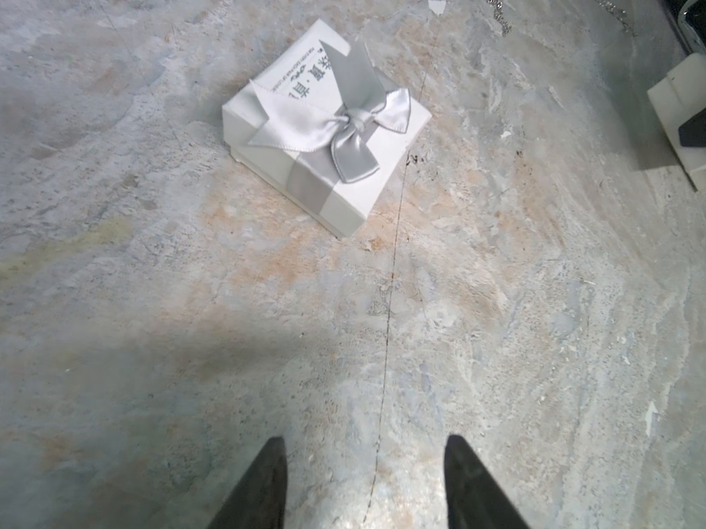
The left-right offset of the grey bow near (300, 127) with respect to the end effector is 2.7cm left.
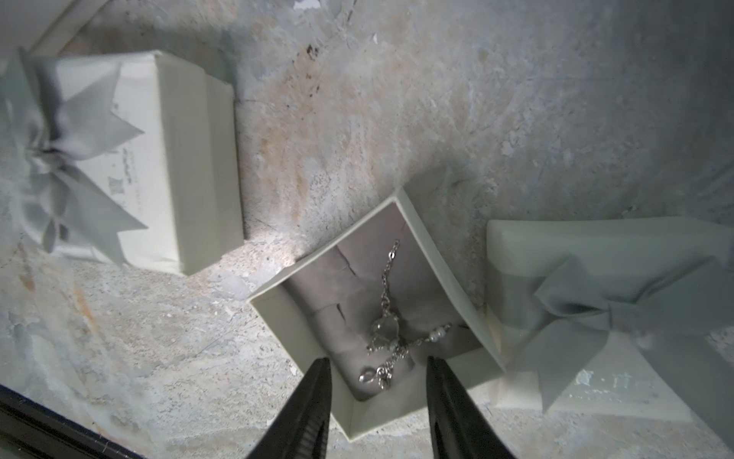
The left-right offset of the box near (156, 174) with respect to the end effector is 7.8cm left.
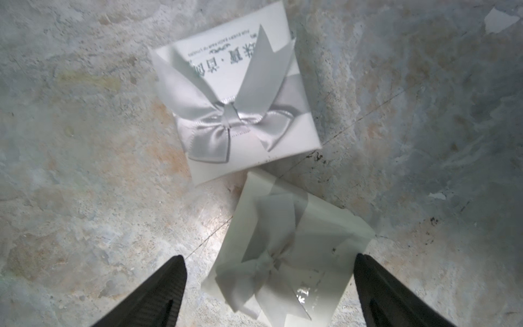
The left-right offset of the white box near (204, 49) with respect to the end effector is 3.4cm left.
